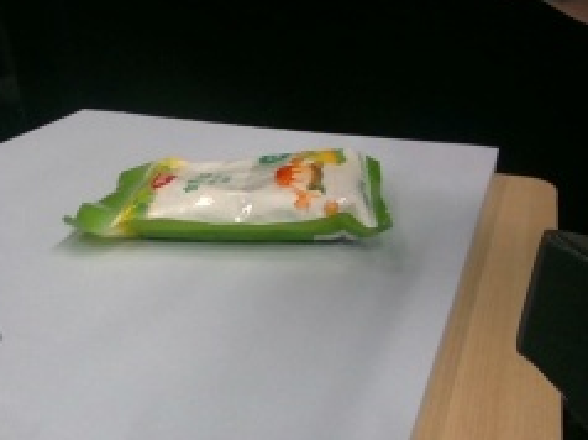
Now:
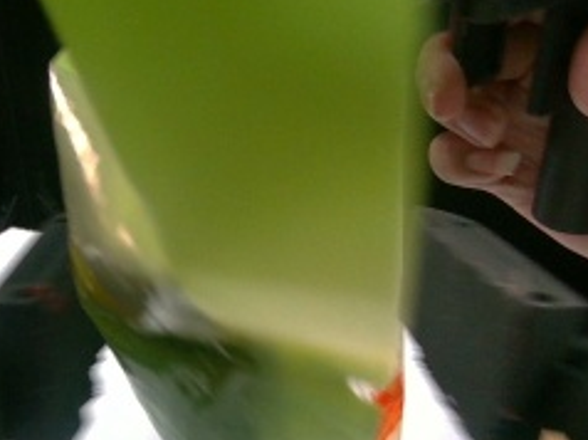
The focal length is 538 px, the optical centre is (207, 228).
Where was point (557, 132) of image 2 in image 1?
out of view
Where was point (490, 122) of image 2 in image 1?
out of view
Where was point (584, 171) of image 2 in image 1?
out of view
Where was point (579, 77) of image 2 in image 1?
out of view
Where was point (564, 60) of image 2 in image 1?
out of view
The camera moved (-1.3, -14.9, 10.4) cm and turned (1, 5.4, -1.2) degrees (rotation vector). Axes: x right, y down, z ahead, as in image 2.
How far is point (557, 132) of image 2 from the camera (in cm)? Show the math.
Match in image 1: out of view, so can't triangulate
Depth by eye ≈ 16.7 cm
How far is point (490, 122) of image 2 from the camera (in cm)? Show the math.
Match in image 1: out of view, so can't triangulate
Depth by eye ≈ 17.4 cm
